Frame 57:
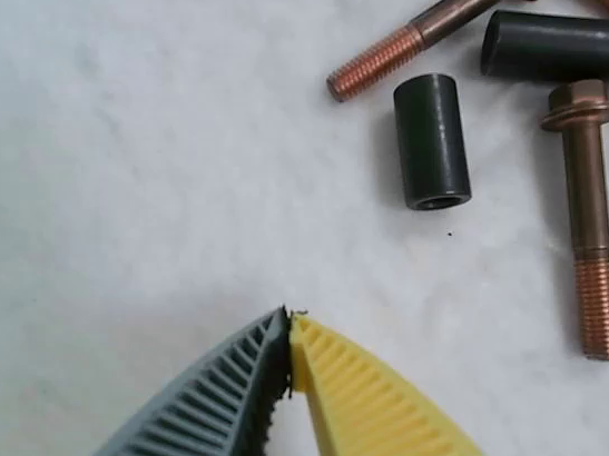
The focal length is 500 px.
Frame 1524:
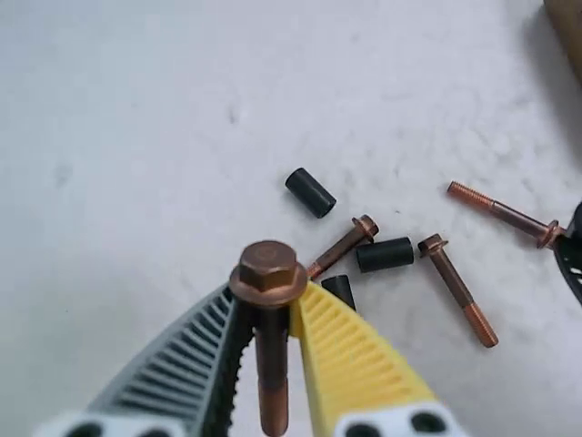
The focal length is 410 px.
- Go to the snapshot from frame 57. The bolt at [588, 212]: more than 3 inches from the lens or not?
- yes
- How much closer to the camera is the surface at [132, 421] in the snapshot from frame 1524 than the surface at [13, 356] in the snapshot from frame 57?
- 3 inches
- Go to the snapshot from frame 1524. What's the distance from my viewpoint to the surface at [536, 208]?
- approximately 11 inches
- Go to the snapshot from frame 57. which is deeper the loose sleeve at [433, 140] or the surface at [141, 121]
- the surface at [141, 121]
